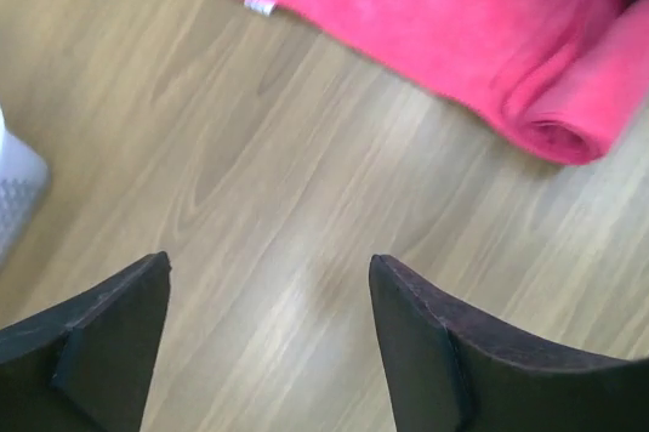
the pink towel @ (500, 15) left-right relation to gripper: Right
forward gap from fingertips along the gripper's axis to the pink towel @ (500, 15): 0.23 m
